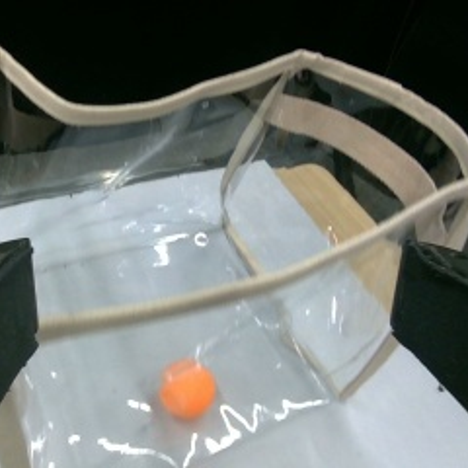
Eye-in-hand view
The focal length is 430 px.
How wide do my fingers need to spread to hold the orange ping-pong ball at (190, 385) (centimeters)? I'd estimate 4.1 cm.
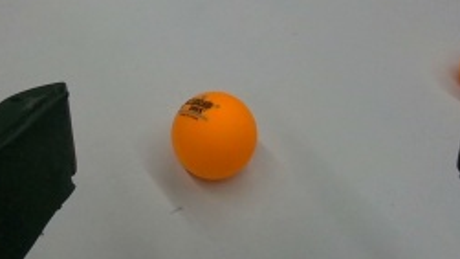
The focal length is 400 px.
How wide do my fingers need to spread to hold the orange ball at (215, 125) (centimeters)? I'd estimate 3.6 cm.
